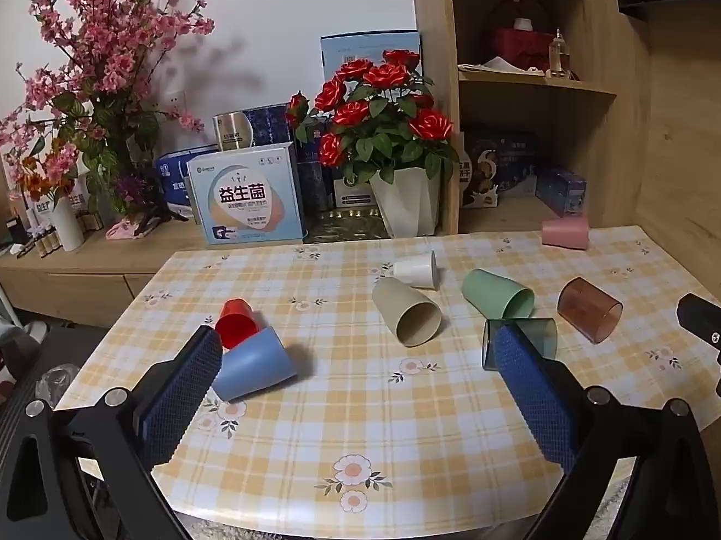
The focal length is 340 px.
Prompt: If the wrist camera were rolled a full turn about its viewing axis before the shot, which side of the red cup at (x=234, y=326) would the white cup at (x=417, y=271) appear on, left or right?
Response: right

Prompt: Which edge of the photo, right or left, is the green cup at (x=496, y=296) nearer to?
Response: right

Prompt: Seen from the camera, does reaching the beige cup at (x=396, y=309) from its right put the hand between the red cup at (x=234, y=326) and the beige cup at (x=396, y=309)?
Response: no

